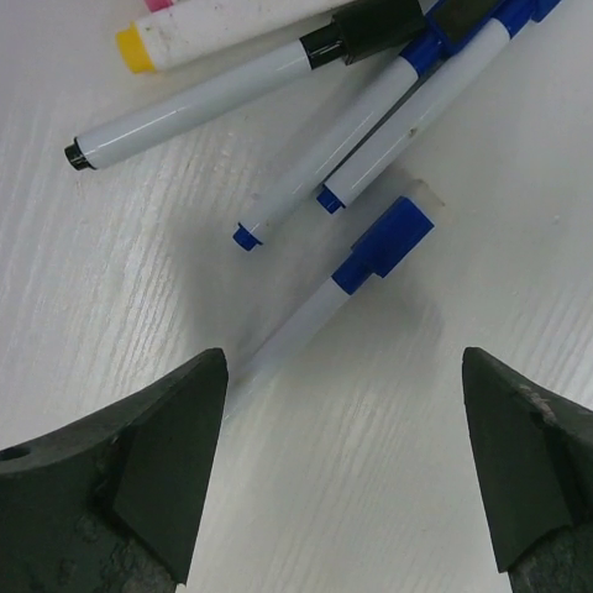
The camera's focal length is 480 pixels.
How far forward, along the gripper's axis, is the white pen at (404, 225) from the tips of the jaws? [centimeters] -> 2.7 centimeters more.
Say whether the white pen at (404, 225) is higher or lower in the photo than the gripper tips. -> In the photo, the white pen at (404, 225) appears higher than the gripper tips.
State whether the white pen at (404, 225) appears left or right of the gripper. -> Confirmed: right.
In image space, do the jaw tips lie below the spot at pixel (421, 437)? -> No.
